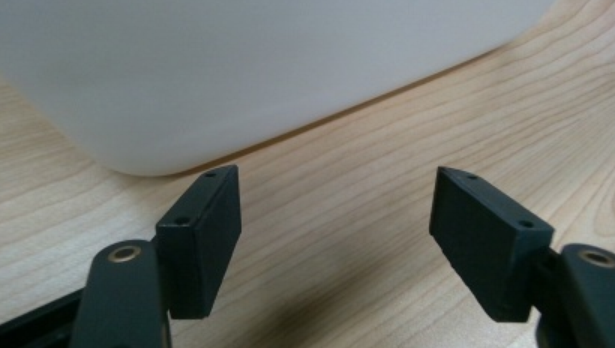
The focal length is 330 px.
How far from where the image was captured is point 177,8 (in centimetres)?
7.5

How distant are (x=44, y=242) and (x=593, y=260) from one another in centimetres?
16.1

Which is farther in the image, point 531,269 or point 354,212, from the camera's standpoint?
point 354,212

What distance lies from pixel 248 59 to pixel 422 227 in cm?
9.5

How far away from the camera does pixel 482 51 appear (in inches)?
6.72

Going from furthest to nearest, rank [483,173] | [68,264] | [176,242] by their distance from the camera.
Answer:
[483,173], [68,264], [176,242]

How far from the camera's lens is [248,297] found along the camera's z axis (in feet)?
0.386

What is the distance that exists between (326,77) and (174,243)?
0.268ft

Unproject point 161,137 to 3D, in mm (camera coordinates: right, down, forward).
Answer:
(-48, -12, 107)

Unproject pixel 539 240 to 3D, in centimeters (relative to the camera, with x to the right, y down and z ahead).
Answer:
(4.8, 1.4, 6.8)

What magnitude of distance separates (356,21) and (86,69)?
79 mm

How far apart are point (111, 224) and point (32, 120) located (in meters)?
0.064

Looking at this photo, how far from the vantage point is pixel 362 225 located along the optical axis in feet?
0.442

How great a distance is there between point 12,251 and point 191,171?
0.067 m

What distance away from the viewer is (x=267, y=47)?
0.318ft

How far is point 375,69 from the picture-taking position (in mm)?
134

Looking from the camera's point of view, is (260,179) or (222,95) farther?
(260,179)

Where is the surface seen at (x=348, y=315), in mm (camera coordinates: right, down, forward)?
(15, 51, 118)

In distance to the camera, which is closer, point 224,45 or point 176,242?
point 176,242

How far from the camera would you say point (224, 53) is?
91 millimetres

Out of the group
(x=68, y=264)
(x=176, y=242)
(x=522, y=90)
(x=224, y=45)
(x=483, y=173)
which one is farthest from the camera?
(x=522, y=90)

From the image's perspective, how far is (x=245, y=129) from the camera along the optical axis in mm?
123

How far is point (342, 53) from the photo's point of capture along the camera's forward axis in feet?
0.380
